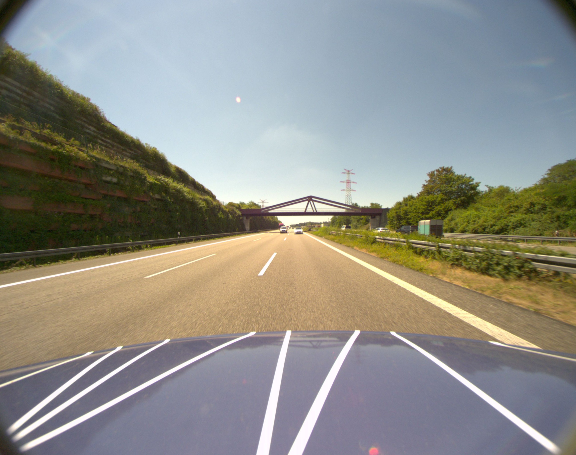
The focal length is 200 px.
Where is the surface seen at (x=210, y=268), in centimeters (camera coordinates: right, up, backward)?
(-334, -165, -855)

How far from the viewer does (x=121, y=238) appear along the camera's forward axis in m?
16.6

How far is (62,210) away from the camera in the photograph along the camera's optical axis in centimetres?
1372

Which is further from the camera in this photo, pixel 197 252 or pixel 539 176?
pixel 539 176

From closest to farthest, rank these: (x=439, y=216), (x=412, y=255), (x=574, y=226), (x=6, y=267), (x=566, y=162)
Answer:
(x=412, y=255), (x=6, y=267), (x=574, y=226), (x=566, y=162), (x=439, y=216)

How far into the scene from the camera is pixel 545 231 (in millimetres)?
22065

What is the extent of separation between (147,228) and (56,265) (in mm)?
10184

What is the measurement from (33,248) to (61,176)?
5.40 meters

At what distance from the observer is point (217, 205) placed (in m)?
43.3

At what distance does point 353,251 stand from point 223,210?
3886 cm

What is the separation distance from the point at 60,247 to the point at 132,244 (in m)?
3.67

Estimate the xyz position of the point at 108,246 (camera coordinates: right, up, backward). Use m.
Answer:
(-11.86, -1.08, -13.28)

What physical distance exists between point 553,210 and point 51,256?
43876 mm

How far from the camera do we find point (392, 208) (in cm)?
5869

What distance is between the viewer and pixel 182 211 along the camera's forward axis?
93.3ft

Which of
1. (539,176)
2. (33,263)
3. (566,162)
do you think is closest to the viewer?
(33,263)

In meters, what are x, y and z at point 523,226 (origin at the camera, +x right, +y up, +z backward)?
(28.29, 0.40, -24.46)

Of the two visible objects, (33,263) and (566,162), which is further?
(566,162)

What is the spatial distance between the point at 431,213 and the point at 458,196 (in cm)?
680

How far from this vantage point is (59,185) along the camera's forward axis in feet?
46.0

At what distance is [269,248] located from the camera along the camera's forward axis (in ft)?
51.8

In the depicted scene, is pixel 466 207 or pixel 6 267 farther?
pixel 466 207

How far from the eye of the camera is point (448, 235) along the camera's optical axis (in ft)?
79.8
